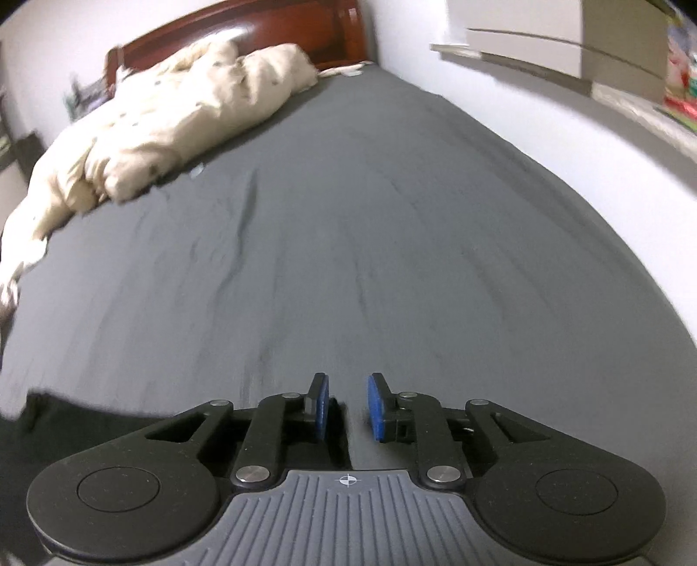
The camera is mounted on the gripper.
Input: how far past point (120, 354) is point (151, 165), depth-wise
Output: 26.0 cm.
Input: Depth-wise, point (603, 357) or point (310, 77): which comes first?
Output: Point (603, 357).
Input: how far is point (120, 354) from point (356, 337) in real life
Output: 23.5 cm.
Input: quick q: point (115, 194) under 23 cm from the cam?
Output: No.
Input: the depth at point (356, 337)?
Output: 24.0 cm.
